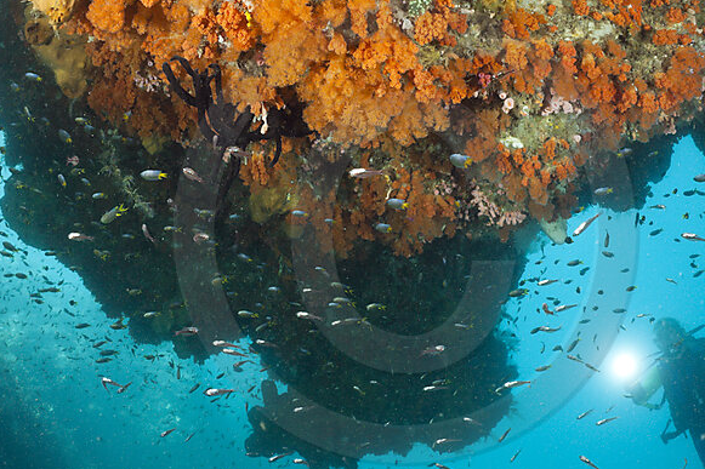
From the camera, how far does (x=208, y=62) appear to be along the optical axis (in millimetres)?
3697

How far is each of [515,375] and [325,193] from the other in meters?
3.55

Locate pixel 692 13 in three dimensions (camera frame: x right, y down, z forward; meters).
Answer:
(2.62, -1.70, 4.00)

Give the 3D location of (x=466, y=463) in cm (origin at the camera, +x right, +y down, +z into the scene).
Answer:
(551, 1081, 2648)

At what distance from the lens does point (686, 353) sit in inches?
338

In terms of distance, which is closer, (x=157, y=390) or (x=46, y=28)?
(x=46, y=28)

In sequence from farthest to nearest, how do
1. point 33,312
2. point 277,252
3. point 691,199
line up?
point 33,312
point 691,199
point 277,252

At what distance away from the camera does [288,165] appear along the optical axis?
4.76 meters

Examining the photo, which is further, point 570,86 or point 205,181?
point 205,181

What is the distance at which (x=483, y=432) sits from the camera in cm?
694

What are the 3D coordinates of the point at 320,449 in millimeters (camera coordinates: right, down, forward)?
(-340, 2572, 6915)

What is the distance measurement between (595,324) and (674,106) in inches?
255

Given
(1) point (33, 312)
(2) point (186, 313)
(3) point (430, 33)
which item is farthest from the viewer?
(1) point (33, 312)

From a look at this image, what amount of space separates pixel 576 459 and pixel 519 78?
1206 inches

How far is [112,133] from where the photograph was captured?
16.9 ft

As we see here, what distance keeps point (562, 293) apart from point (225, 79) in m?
7.45

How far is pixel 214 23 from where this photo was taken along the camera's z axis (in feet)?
11.5

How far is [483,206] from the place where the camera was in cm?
497

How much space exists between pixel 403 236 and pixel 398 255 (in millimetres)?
231

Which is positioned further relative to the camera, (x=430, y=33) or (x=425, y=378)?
(x=425, y=378)

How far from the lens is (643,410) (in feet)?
65.0

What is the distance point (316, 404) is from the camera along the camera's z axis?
21.8 ft

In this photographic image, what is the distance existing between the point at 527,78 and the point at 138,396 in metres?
16.6
